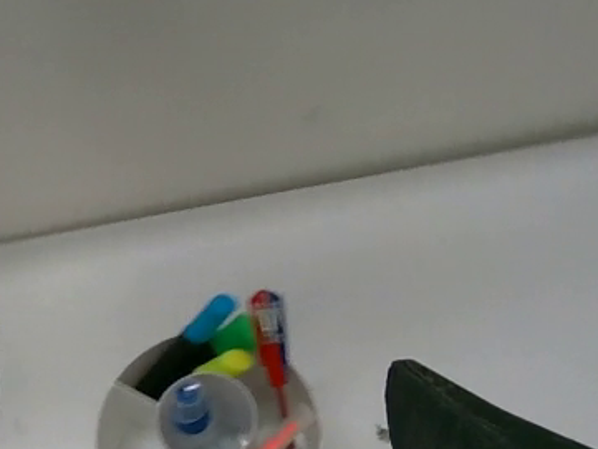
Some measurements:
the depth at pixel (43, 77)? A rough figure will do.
47 cm.
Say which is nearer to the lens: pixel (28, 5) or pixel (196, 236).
Pixel (28, 5).
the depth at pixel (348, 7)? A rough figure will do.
50 cm.
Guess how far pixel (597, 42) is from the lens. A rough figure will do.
62 cm.
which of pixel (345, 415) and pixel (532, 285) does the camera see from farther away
Pixel (532, 285).
